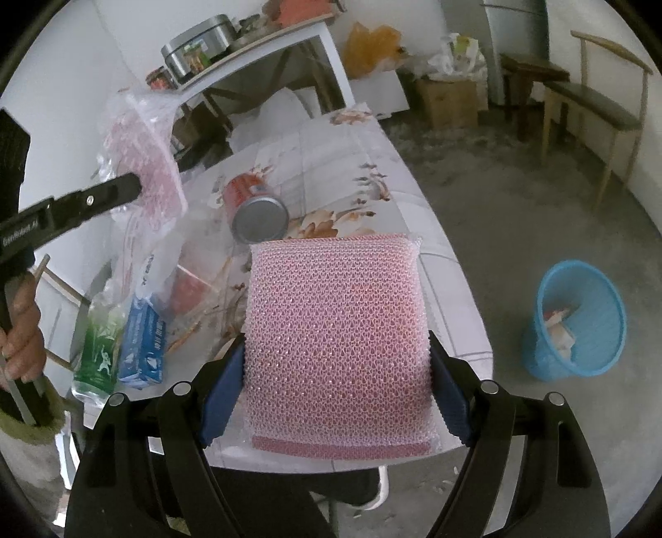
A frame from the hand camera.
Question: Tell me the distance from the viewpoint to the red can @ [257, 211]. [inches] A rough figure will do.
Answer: It's 10 inches away.

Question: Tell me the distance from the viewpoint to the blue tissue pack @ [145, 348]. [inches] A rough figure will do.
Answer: It's 8 inches away.

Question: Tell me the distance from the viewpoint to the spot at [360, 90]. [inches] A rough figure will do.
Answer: It's 49 inches away.

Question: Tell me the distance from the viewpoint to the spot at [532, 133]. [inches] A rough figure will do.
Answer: It's 37 inches away.

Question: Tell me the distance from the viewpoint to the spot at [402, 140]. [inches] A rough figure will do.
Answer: It's 47 inches away.

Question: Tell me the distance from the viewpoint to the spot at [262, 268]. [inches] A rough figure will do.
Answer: It's 5 inches away.

